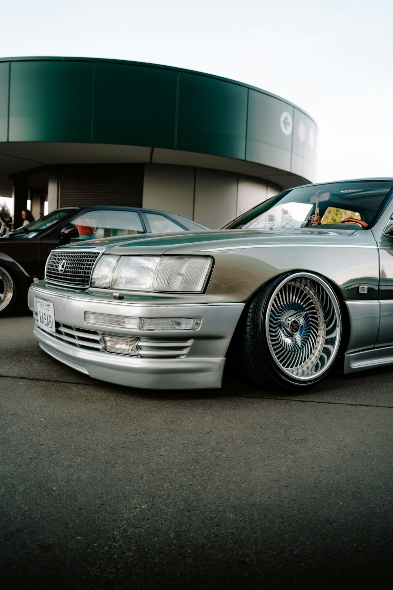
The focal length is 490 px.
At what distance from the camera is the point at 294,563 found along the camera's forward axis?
1.39 meters

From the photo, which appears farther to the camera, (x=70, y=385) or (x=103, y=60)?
(x=103, y=60)

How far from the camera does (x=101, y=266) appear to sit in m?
2.97

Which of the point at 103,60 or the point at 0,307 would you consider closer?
the point at 0,307

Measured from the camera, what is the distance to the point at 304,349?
306 cm

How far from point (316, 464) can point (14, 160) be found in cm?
1482

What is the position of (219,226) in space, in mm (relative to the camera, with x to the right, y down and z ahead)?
(747, -2267, 16266)

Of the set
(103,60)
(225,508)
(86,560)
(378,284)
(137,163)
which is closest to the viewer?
(86,560)

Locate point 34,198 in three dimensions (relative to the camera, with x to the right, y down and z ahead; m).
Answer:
(-5.71, -3.39, 17.38)

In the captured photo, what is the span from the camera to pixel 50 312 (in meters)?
3.21

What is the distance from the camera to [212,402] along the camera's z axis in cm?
281

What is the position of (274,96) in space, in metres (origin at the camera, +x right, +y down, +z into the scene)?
(2.26, -5.74, 14.25)

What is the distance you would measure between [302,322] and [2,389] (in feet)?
6.10

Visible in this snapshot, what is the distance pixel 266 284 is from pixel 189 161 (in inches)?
478

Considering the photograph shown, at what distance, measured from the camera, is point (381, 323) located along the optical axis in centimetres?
325

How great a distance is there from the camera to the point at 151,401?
2.80m

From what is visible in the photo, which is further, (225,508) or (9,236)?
(9,236)

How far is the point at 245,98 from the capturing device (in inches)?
531

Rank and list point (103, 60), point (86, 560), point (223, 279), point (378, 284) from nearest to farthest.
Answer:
point (86, 560)
point (223, 279)
point (378, 284)
point (103, 60)

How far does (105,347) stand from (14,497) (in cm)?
115

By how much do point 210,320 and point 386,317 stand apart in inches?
52.3

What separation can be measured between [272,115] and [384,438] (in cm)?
1334

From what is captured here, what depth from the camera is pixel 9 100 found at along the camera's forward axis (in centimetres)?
1210
